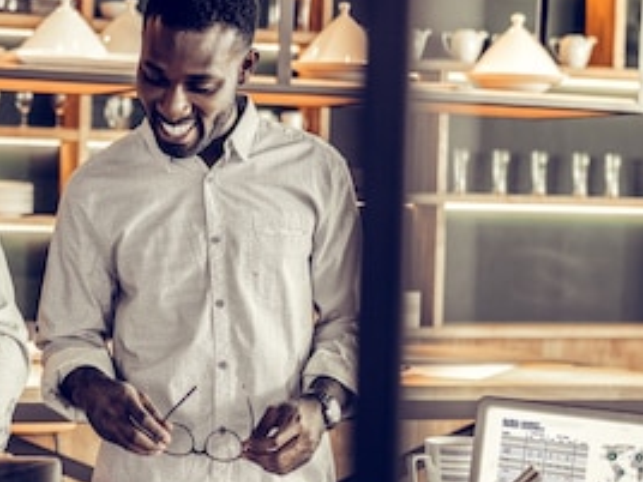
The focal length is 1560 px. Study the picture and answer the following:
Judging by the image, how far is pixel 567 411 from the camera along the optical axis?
7.12 feet

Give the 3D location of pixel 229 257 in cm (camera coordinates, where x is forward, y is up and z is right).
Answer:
(267, -3, -16)

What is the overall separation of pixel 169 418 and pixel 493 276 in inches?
227

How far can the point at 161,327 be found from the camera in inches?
104

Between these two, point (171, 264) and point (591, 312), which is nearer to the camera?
point (171, 264)

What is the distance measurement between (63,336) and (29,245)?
469cm

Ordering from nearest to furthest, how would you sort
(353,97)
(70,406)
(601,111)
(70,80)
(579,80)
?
(353,97)
(70,406)
(70,80)
(601,111)
(579,80)

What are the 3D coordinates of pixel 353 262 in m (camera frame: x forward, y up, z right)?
(2.77, -0.04, 0.06)

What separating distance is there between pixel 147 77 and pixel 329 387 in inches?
23.7

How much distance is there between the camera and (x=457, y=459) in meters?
2.45

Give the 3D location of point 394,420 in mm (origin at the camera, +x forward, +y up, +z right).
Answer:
(425, -48, 20)

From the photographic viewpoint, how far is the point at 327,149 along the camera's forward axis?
2847mm

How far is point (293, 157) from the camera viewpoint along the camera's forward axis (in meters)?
2.79

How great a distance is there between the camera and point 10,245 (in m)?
7.16

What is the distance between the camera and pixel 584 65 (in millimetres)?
7697

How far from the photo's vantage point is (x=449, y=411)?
6.00 m

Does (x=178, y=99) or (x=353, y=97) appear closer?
(x=353, y=97)

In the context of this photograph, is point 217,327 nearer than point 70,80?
Yes

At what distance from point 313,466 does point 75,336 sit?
0.46 meters

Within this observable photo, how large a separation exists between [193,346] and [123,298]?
0.55 ft

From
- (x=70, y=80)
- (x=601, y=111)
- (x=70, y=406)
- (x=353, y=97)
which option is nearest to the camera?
(x=353, y=97)

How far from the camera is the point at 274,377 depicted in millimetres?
2649

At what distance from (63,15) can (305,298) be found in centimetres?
233
